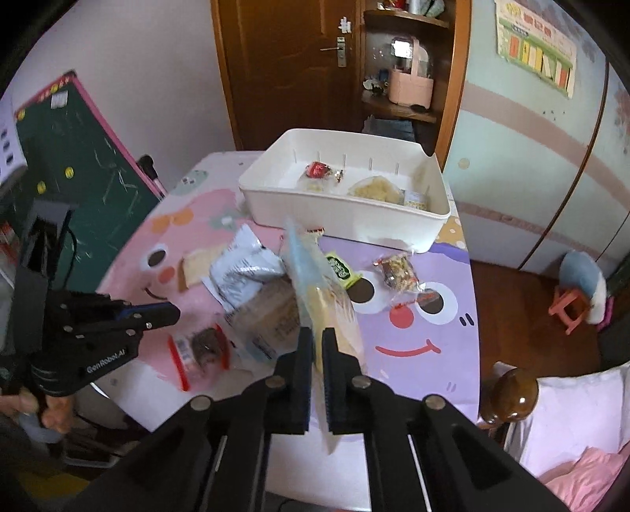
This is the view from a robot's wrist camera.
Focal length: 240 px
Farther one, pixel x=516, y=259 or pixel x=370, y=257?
Pixel x=516, y=259.
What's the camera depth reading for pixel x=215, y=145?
1362 millimetres.
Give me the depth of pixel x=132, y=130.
701 millimetres.
